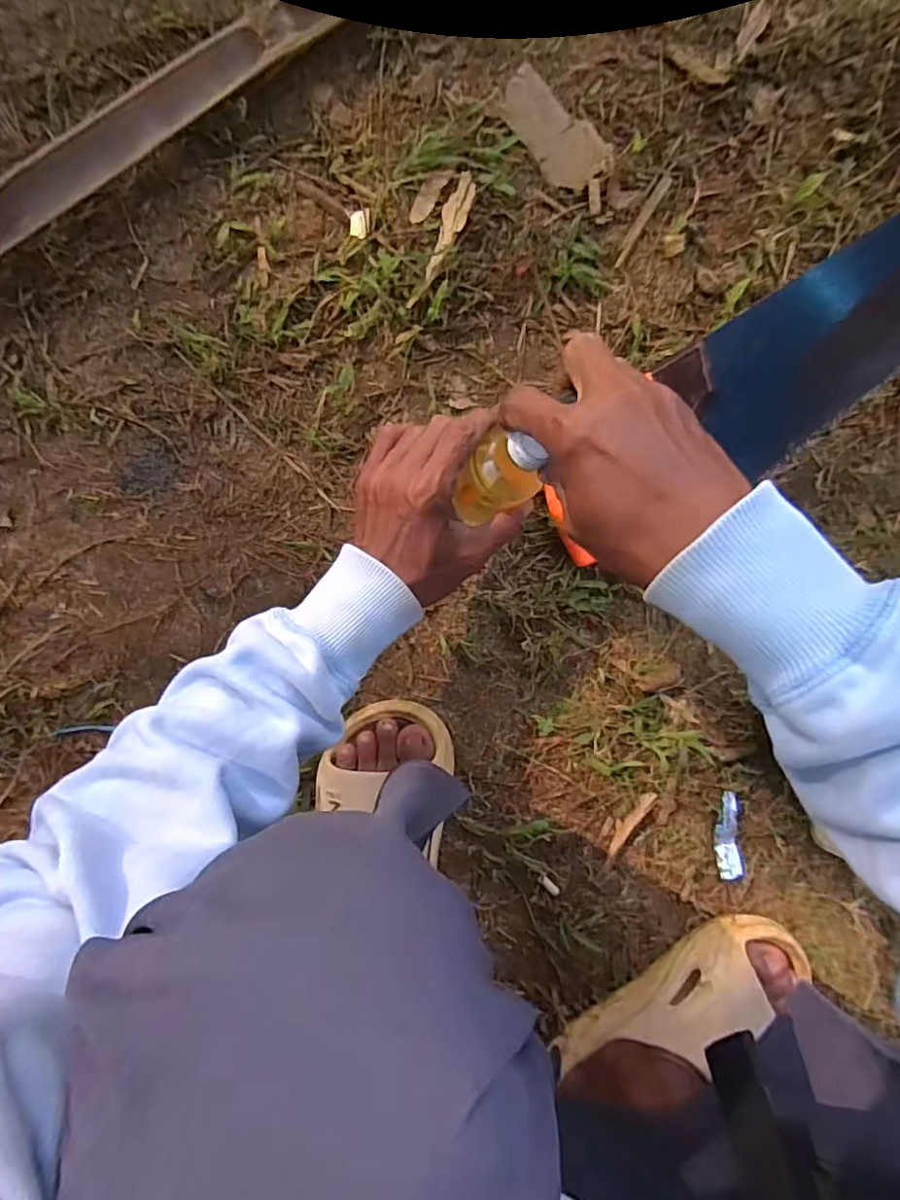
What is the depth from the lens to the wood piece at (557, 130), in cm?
45.1
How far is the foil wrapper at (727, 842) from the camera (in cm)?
52.8
